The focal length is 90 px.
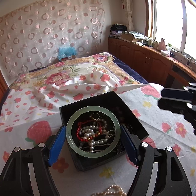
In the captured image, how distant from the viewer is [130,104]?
0.858ft

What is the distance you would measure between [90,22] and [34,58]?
1.338 m

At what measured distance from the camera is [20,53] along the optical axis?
116.0 centimetres

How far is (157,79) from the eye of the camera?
3.818 ft

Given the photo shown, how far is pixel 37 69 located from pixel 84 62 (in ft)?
2.242

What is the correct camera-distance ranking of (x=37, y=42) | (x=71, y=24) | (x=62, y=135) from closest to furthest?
(x=62, y=135) < (x=37, y=42) < (x=71, y=24)

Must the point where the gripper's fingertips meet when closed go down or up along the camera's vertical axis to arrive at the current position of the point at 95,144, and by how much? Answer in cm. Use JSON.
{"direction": "down", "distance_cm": 4.9}

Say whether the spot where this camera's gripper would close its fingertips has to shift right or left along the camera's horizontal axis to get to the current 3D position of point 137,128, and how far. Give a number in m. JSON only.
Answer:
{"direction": "right", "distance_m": 0.081}

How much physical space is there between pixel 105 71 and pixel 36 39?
147.9 cm

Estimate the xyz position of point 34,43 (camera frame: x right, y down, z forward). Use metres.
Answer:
(-1.169, -1.059, 1.211)

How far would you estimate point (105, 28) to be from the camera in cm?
164.6

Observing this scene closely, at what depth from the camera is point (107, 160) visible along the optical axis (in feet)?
0.355

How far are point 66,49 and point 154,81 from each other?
1718mm

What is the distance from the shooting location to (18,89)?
0.706 meters

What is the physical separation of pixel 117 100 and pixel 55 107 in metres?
0.469

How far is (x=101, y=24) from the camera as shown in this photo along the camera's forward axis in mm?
1530

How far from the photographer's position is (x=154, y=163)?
0.135 metres

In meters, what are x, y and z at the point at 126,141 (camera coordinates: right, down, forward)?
(0.031, 0.047, 0.090)

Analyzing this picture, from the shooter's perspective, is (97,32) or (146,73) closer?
(146,73)

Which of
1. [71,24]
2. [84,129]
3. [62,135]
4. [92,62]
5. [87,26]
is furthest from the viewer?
[87,26]

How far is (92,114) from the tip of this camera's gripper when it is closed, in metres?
0.092

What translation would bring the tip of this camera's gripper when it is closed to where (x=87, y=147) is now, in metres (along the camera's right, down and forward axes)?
(-0.012, 0.053, 0.030)

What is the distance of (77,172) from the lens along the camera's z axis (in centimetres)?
13.0

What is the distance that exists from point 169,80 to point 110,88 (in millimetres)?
1145

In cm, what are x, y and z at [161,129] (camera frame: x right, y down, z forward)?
(17.2, 8.1, 19.5)

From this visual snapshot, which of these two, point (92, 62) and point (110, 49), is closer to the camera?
point (92, 62)

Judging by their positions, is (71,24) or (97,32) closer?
(71,24)
